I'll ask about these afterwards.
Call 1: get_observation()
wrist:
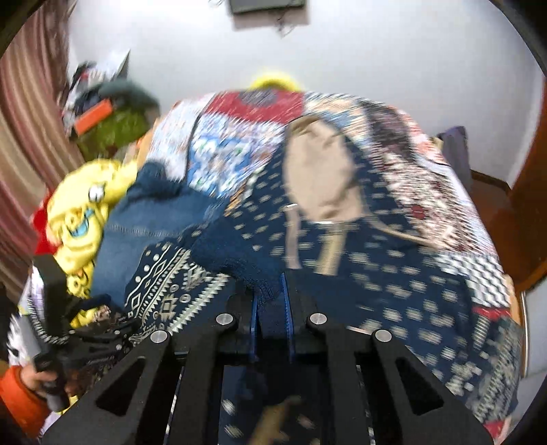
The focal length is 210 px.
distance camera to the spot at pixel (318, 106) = 461 millimeters.
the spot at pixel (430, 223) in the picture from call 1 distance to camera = 281 millimeters.
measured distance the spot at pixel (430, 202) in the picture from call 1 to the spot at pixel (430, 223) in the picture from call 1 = 51 millimeters.
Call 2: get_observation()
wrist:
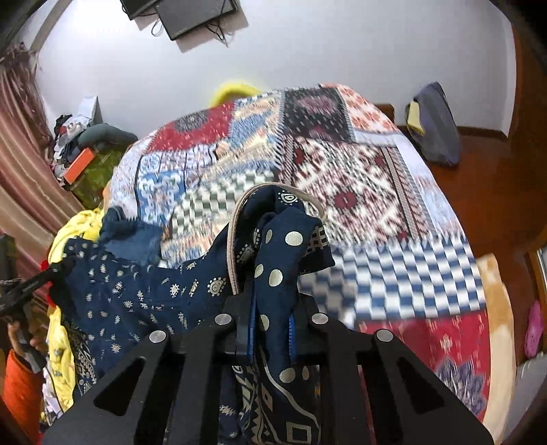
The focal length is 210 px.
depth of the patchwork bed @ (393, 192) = 273 millimeters.
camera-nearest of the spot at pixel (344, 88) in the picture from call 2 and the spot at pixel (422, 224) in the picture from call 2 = The spot at pixel (422, 224) in the picture from call 2.
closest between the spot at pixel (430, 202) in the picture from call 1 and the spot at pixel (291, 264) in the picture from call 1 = The spot at pixel (291, 264) in the picture from call 1.
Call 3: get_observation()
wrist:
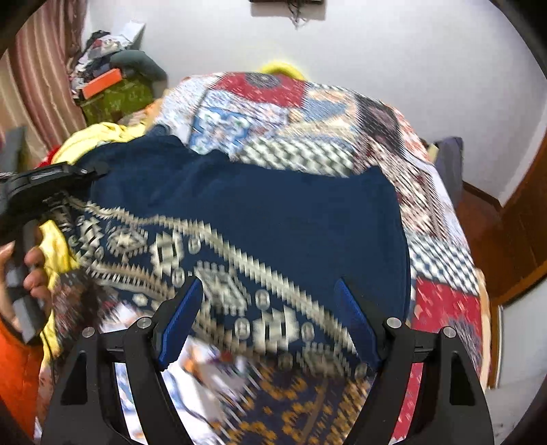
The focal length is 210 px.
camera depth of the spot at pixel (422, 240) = 266 millimeters.
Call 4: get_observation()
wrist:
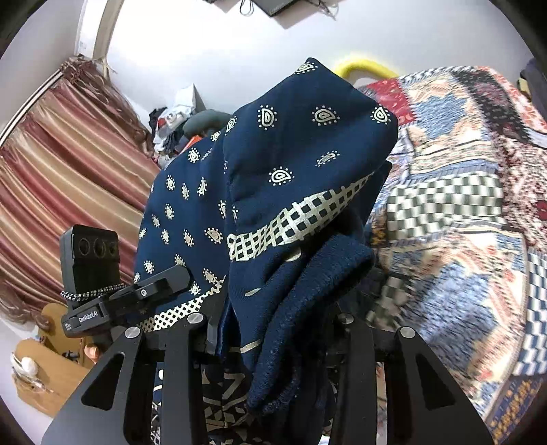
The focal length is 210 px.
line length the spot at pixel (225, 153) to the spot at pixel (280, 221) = 44 millimeters.
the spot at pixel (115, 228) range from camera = 1339 millimeters.
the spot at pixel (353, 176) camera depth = 74 millimeters.
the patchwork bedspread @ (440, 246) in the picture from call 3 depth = 263 millimeters.
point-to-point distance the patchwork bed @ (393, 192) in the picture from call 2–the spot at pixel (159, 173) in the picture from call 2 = 475 millimeters.
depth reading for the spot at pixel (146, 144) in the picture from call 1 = 408 millimeters.
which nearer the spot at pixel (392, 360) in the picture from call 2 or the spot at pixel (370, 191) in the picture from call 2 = The spot at pixel (392, 360) in the picture from call 2.
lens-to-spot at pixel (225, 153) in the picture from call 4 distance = 94 millimeters.
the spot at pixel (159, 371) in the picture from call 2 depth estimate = 50 millimeters.
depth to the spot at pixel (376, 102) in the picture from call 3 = 496 millimeters.
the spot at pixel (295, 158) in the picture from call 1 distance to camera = 322 millimeters.
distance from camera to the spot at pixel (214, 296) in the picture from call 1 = 206 millimeters.
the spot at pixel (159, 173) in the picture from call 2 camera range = 435 millimeters.
